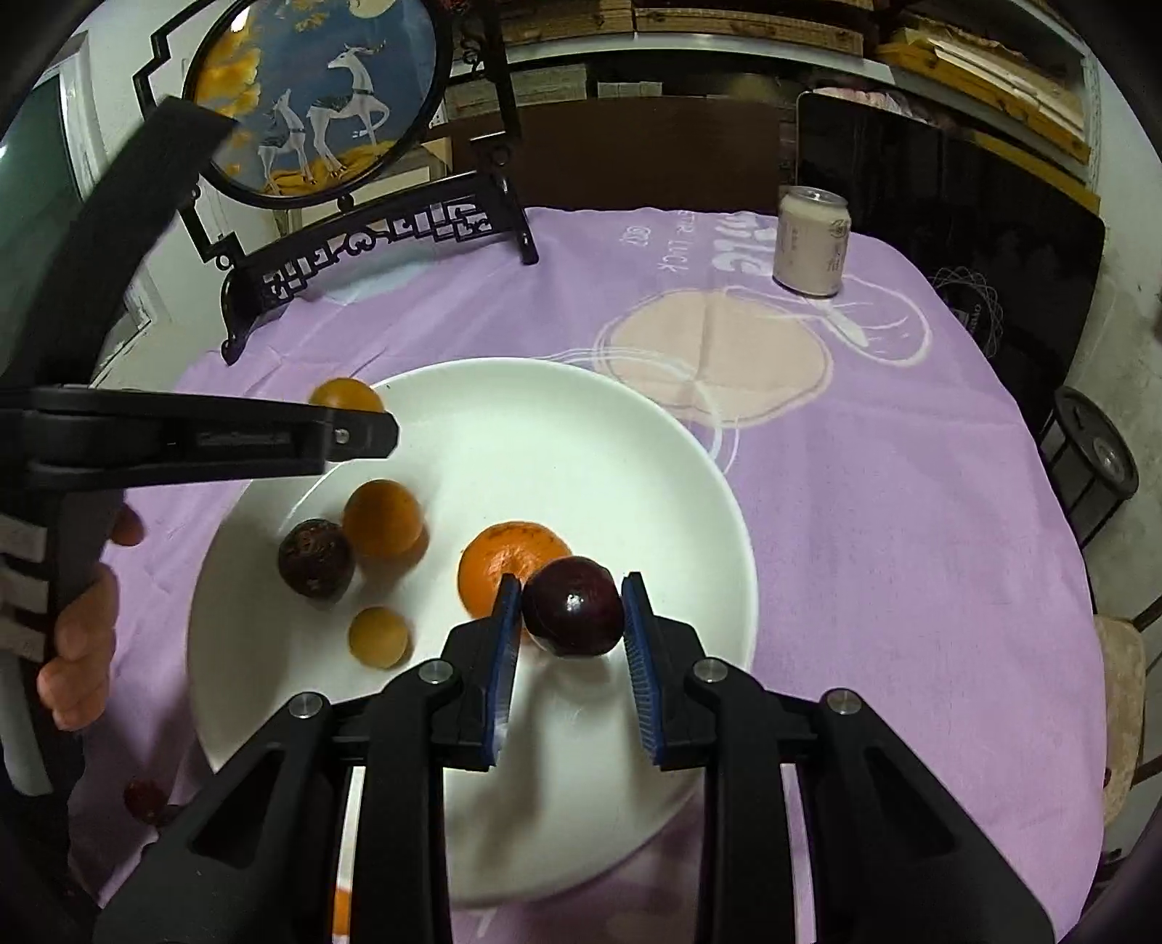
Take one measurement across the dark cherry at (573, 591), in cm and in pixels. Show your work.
Real span ≈ 2.7 cm
Edges: (573, 556), (573, 656)
Apparent span = 656 - 556 = 100 px
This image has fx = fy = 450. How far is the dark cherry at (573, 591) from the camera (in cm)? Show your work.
Depth = focal length × real span / apparent span = 450 × 2.7 / 100 = 12.2 cm
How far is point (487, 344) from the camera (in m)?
0.318
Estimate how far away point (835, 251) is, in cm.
29.0
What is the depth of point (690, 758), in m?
0.060
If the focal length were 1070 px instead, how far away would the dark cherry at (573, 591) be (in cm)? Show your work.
Depth = focal length × real span / apparent span = 1070 × 2.7 / 100 = 28.9 cm
